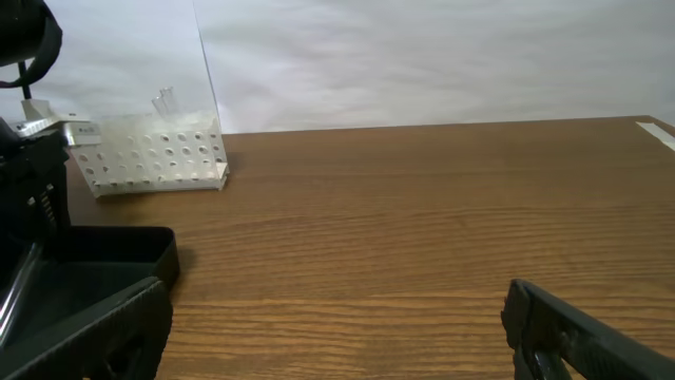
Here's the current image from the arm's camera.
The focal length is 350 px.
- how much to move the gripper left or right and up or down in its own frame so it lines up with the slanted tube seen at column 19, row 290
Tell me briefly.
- Shift 300 millimeters to the left and 159 millimeters down.
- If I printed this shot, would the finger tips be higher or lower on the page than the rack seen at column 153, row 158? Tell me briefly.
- In the shot, the finger tips appear lower than the rack seen at column 153, row 158.
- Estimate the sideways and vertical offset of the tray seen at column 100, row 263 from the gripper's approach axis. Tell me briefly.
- Move 249 millimeters to the left and 160 millimeters down.
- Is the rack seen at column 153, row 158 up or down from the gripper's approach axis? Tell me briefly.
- Move down.
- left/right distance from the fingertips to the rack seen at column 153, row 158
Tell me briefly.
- Should be 245 millimeters to the left.
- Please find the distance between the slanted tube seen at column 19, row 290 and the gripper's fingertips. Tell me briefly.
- Looks like 376 millimeters.
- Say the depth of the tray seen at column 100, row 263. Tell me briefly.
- It's about 357 millimeters away.
